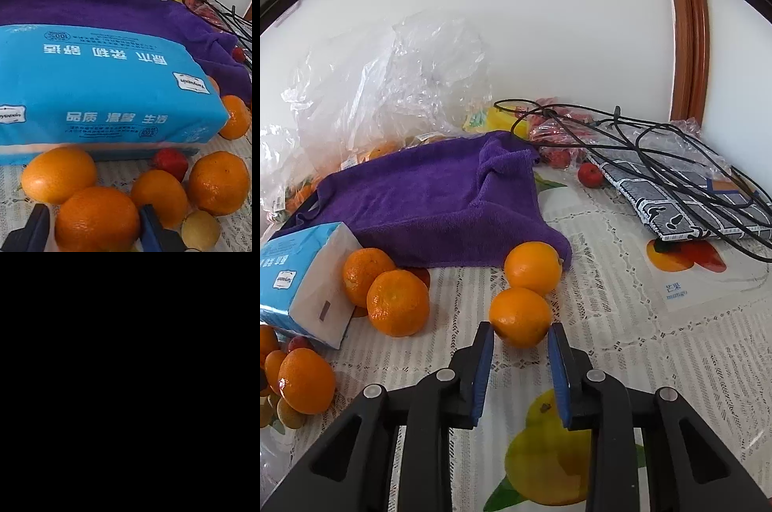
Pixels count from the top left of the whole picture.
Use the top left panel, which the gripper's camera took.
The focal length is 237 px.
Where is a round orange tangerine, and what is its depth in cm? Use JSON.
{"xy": [97, 225], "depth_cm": 9.7}
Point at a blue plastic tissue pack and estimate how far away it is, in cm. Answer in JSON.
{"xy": [93, 98], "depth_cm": 11.2}
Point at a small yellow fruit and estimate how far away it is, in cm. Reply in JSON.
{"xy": [200, 230], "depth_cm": 12.4}
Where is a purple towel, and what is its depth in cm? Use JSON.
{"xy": [97, 10], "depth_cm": 31.0}
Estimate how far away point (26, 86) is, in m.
0.107
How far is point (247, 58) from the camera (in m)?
0.325
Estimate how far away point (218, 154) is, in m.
0.140
